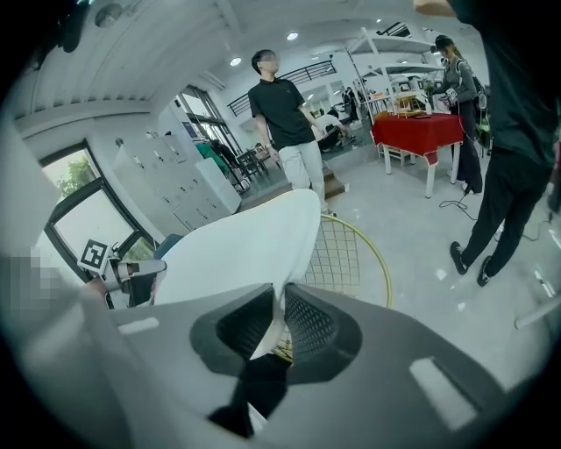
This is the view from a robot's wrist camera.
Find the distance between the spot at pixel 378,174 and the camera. Its depth is about 161 cm.
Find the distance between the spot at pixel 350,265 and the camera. Its depth is about 94 cm.
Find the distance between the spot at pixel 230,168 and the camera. Its depth is about 272 cm.
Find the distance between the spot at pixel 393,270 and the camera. Its depth is about 73 cm.
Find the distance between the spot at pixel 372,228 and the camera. Its depth is about 106 cm.
